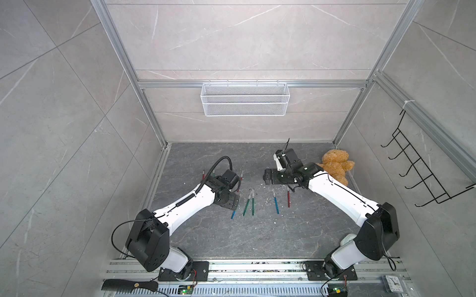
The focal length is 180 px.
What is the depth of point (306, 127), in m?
1.189
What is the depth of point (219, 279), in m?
0.743
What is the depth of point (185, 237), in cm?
84.6
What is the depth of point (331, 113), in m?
1.105
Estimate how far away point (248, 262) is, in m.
0.785
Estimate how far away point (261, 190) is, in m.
1.000
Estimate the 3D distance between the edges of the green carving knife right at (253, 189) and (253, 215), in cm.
13.8
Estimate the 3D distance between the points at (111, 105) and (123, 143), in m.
0.176
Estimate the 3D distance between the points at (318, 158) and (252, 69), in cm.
67.1
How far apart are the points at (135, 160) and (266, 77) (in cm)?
80.7
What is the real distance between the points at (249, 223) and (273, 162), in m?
0.411
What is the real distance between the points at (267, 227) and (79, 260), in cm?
73.1
